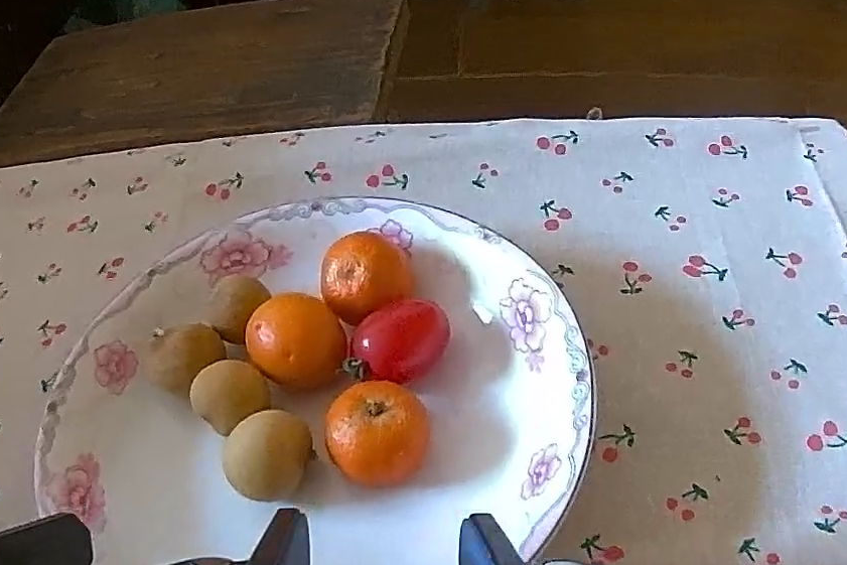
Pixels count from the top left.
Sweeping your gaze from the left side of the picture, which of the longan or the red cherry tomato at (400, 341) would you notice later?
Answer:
the red cherry tomato
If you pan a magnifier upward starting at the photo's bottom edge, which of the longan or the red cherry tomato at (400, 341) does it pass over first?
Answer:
the longan
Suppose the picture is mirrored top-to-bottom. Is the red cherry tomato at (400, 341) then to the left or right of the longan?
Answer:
right
